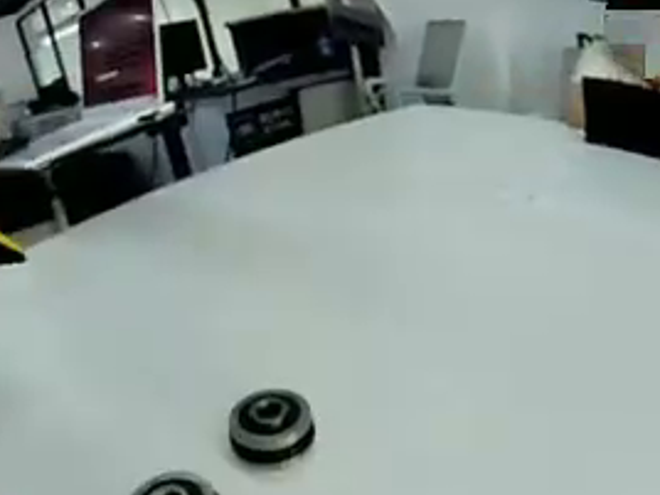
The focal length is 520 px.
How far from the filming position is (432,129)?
38.30 inches

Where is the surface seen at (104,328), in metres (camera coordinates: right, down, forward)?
(-0.175, 0.061, 0.375)

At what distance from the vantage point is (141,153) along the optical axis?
2431 mm

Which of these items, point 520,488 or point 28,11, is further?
point 28,11

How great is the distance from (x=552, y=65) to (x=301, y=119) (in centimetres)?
128.2

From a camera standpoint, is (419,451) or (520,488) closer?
(520,488)

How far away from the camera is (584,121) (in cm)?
88.0

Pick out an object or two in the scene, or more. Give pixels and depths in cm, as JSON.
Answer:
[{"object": "tabletop", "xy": [587, 355], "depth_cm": 30.2}]

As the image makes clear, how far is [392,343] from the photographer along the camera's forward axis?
328mm

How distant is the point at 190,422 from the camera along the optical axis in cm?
26.7

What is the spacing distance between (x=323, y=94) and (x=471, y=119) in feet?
5.016

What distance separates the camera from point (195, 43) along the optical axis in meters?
2.917

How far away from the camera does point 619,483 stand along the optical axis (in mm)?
208

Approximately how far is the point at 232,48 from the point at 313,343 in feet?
12.242

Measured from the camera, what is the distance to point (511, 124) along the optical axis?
3.307 feet

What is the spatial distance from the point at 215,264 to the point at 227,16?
4.044 m

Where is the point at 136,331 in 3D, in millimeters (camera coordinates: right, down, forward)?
(-145, 61, 368)

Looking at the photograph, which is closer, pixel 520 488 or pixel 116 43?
pixel 520 488
